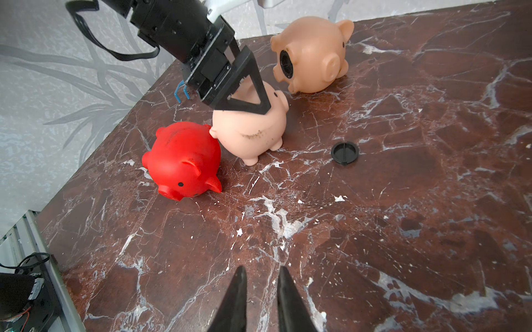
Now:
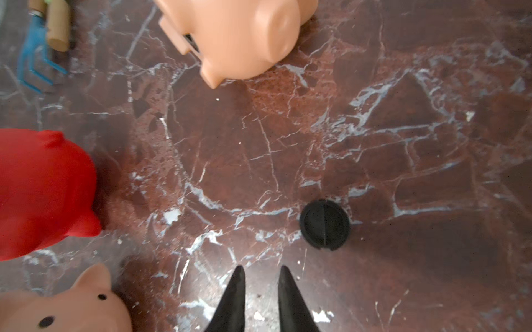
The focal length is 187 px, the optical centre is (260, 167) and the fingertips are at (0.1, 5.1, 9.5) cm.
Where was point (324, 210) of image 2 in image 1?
[345, 145]
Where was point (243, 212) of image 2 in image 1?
[298, 152]
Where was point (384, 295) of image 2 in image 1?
[376, 185]
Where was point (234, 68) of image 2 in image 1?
[307, 83]
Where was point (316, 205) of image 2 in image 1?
[341, 145]
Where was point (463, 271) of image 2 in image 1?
[419, 171]
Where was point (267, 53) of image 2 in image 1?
[324, 75]
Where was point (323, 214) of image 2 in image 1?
[344, 149]
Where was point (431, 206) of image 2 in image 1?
[402, 145]
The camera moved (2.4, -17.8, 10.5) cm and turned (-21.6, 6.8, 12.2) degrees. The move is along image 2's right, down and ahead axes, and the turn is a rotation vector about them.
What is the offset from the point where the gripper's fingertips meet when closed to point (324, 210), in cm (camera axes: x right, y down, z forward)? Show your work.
In image 1: (345, 145)
Lens distortion: small
With the camera's turn undone = (345, 145) rotated by (21.6, -6.8, -12.2) degrees = (314, 52)
Parallax in y = 52 - 210 = -158 px
Pixels from centre = 52 - 167 = -115 px
Depth = (focal length · move down - pixels from centre · move ahead) / parallax = (187 · (-17.8) - (-115) · 10.5) / (-158) = (-3328.6 - (-1207.5)) / (-158) = -2121.1 / (-158) = 13.4 cm
Right of the camera ≈ 4.6 cm
Down from the camera ≈ 2.9 cm
Offset = (right, down, depth) - fingertips = (4.6, 2.9, 13.4) - (0.1, 5.1, 9.5) = (4.5, -2.2, 3.9) cm
Would the fingertips close on that exact spot? no
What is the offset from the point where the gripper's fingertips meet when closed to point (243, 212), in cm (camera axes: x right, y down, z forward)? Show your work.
In image 1: (298, 152)
Lens distortion: small
With the camera's turn undone = (298, 152) rotated by (21.6, -6.8, -12.2) degrees = (266, 70)
Parallax in y = 70 - 212 = -142 px
Pixels from centre = 70 - 167 = -97 px
Depth = (focal length · move down - pixels from centre · move ahead) / parallax = (187 · (-17.8) - (-97) · 10.5) / (-142) = (-3328.6 - (-1018.5)) / (-142) = -2310.1 / (-142) = 16.3 cm
Right of the camera ≈ -1.4 cm
Down from the camera ≈ 3.6 cm
Offset = (right, down, depth) - fingertips = (-1.4, 3.6, 16.3) - (0.1, 5.1, 9.5) = (-1.5, -1.5, 6.8) cm
Would the fingertips close on that exact spot? no
